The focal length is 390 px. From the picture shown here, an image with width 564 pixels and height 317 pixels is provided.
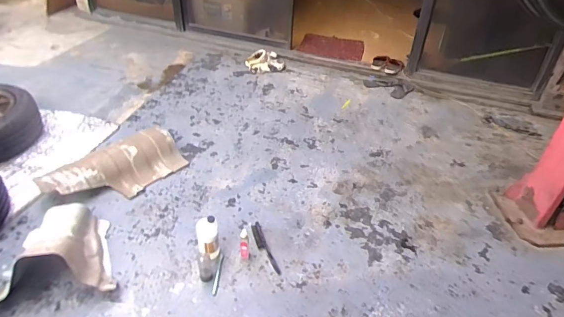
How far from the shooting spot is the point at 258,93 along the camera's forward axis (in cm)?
259.6

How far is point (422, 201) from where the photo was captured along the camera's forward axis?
6.259ft

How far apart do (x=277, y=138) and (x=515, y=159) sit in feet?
4.320

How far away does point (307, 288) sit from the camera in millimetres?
1535

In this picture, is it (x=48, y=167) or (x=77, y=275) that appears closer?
(x=77, y=275)

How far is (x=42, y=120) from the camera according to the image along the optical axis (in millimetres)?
2104

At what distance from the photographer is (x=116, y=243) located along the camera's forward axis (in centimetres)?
167.4

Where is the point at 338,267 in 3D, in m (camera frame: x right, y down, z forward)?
(0.232, 0.444, 1.611)

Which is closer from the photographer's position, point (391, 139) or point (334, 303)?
point (334, 303)

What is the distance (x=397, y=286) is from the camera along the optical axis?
1.566 metres

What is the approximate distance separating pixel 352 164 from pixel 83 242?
51.26 inches

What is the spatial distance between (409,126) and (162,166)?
4.685 ft

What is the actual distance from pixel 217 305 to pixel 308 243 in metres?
0.452

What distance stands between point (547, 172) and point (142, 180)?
1.839m

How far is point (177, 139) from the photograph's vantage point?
2188mm

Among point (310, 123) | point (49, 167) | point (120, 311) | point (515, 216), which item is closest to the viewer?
point (120, 311)

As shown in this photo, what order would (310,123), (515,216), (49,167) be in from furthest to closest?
1. (310,123)
2. (49,167)
3. (515,216)

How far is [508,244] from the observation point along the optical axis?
1700 millimetres

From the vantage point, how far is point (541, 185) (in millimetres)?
1703

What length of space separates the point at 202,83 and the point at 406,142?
54.79 inches

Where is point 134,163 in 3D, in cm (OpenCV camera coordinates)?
(-71.4, 2.3, 191.0)

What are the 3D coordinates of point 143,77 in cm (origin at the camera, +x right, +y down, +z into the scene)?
(-93.0, -54.5, 263.0)

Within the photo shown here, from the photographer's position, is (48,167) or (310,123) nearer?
(48,167)
